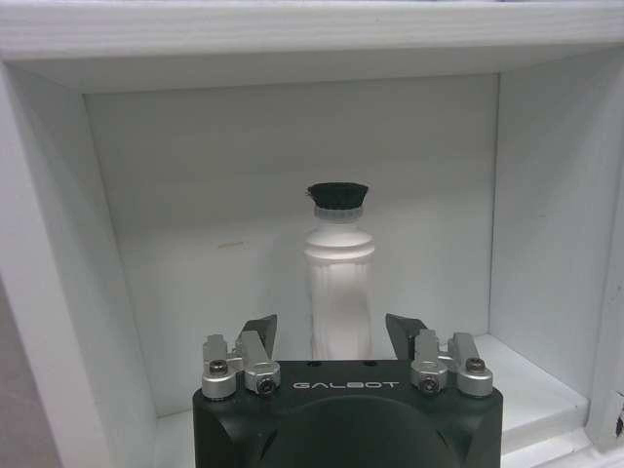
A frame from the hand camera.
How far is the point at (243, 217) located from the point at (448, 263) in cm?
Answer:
~15.6cm
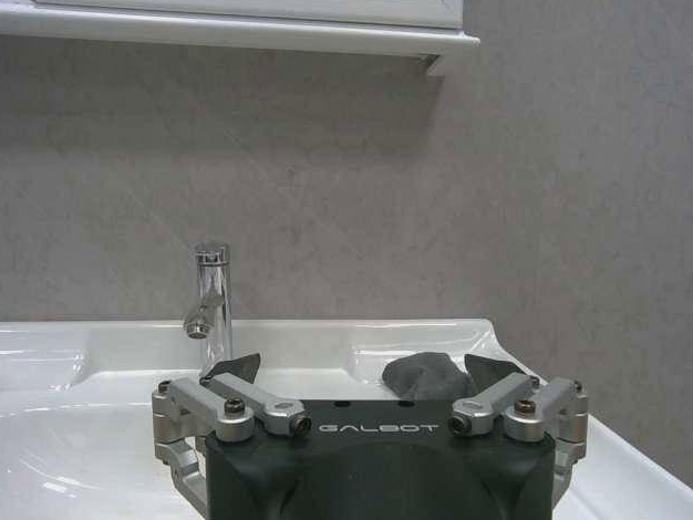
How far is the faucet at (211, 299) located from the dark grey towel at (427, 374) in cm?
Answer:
~26.6cm
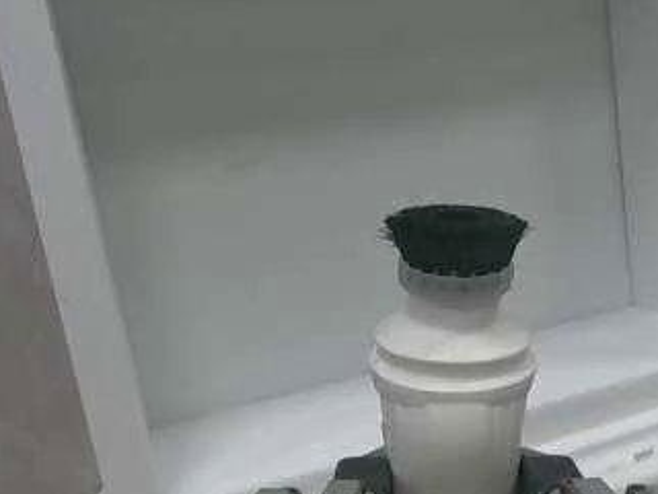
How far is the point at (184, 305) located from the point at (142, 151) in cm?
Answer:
~6.9cm
